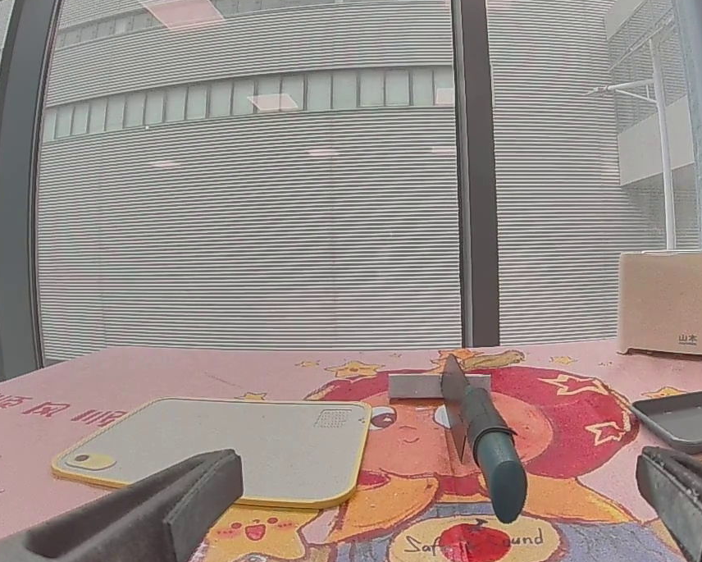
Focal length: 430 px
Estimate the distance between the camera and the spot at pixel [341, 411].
17.3 in.

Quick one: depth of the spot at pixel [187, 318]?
47.9 in.

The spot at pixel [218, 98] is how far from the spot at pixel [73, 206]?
23.2 in.

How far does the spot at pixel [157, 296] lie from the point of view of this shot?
48.3 in.

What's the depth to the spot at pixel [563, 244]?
39.1 in.

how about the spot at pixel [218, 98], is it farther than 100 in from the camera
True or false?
False.

